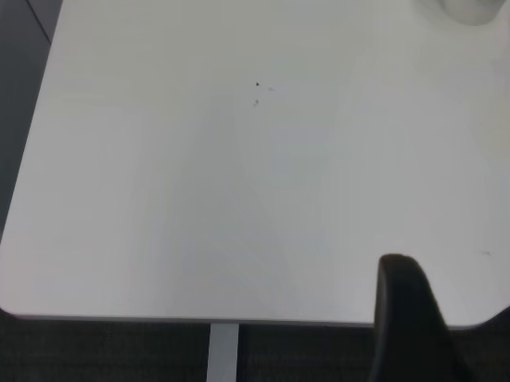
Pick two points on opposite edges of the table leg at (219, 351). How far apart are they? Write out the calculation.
Physical span ≈ 5.8 cm
Endpoints: (209, 351), (237, 353)
Apparent span = √((237 − 209)² + (353 − 351)²) = 28 px
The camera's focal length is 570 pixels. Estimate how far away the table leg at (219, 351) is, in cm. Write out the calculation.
Distance from the camera = focal length × physical span / apparent span = 570 × 5.8 / 28 = 118.1 cm
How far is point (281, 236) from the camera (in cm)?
49.9
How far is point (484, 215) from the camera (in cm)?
50.6
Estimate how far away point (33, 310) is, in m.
0.476
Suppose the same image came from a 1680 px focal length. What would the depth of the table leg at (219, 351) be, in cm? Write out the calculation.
Distance from the camera = focal length × physical span / apparent span = 1680 × 5.8 / 28 = 348.0 cm
